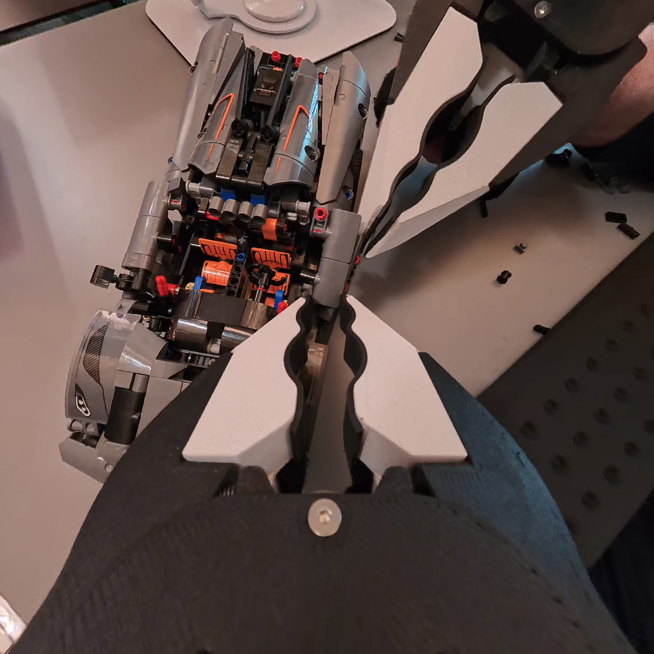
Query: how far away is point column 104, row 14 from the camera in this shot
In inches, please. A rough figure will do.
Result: 11 in
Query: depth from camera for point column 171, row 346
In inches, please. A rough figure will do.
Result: 6 in
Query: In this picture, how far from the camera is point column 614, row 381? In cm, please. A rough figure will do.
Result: 18 cm
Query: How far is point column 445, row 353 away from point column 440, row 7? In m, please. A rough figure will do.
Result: 0.18 m
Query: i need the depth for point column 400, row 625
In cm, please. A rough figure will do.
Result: 4 cm
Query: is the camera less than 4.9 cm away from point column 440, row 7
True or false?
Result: false
